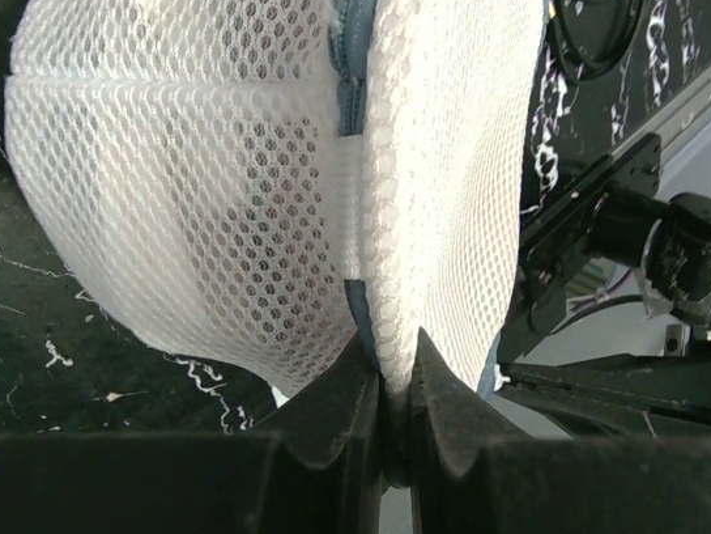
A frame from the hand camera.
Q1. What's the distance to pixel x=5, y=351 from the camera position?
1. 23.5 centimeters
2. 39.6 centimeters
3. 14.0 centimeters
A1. 1

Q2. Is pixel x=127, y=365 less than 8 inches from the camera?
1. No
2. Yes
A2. 1

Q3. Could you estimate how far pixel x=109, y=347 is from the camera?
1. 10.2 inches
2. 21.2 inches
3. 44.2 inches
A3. 1

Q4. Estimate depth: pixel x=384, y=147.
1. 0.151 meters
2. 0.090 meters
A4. 2

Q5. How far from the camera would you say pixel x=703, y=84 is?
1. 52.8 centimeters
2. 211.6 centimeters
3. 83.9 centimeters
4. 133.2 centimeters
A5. 1

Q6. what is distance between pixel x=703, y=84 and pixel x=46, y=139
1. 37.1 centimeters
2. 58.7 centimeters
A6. 2

